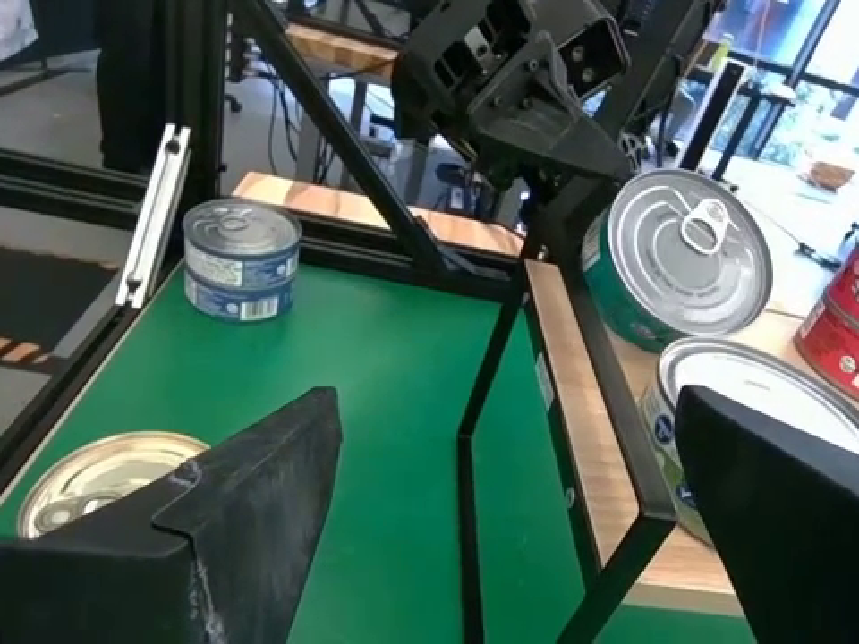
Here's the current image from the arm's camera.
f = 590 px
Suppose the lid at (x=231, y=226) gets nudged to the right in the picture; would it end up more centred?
yes
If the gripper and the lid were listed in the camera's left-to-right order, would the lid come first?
yes
